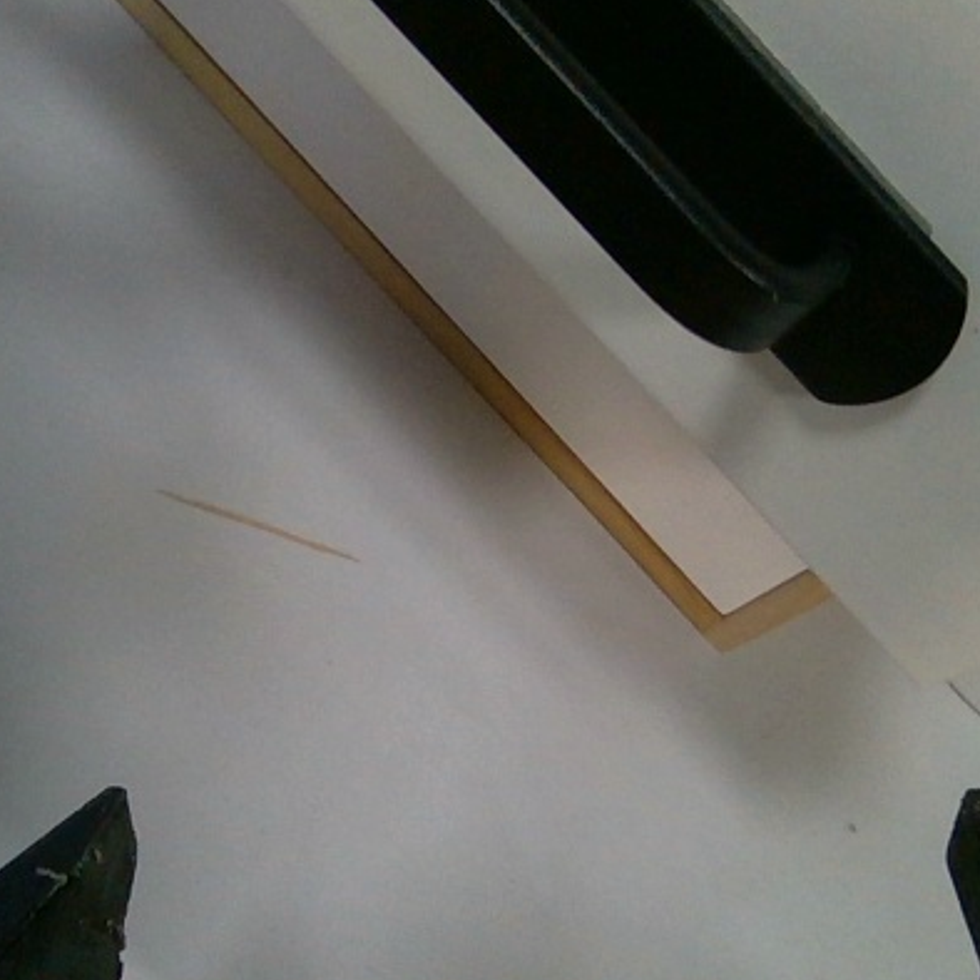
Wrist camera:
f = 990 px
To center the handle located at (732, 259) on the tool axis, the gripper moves 30 mm right and 42 mm up.
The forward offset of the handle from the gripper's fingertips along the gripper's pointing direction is 61 mm.
